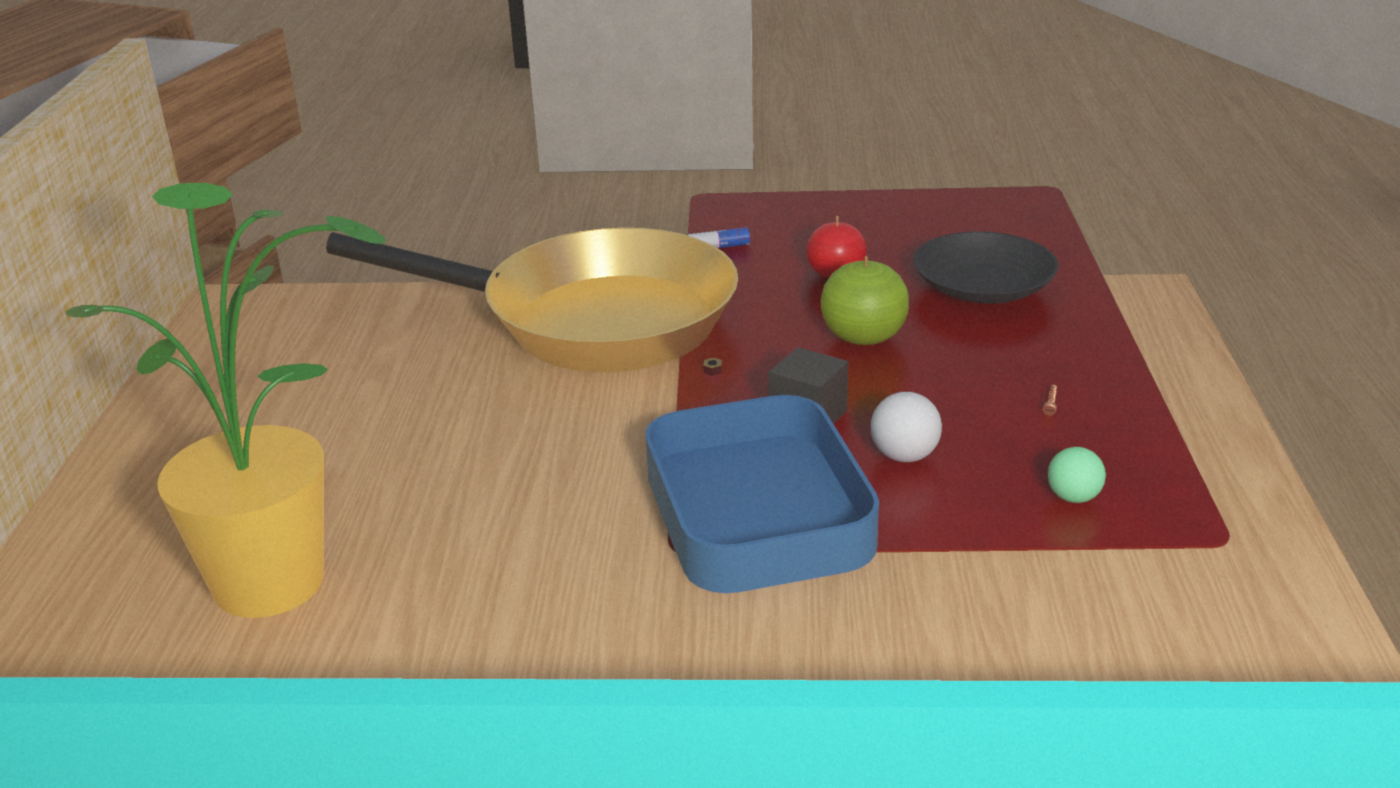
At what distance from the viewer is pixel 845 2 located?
14.989 feet

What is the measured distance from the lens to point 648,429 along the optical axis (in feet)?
3.73

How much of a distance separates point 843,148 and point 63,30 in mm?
2026

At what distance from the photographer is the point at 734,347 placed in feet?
4.37

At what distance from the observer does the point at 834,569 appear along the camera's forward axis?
103.7 centimetres

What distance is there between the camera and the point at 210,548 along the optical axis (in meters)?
0.98

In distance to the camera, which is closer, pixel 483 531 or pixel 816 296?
pixel 483 531

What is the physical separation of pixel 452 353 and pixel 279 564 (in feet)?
1.26

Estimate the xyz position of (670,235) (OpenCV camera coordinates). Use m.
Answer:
(-0.030, -0.160, 1.446)

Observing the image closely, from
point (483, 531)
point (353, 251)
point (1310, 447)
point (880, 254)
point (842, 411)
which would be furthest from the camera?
point (1310, 447)

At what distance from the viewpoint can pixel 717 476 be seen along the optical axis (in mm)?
1146

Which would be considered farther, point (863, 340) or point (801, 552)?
point (863, 340)

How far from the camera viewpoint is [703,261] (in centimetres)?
142.0

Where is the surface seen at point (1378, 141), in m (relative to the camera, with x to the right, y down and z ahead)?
(1.631, -0.607, 3.433)

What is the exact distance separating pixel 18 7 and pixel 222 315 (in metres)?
1.29

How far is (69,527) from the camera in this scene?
1124 mm

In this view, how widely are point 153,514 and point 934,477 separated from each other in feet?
2.04
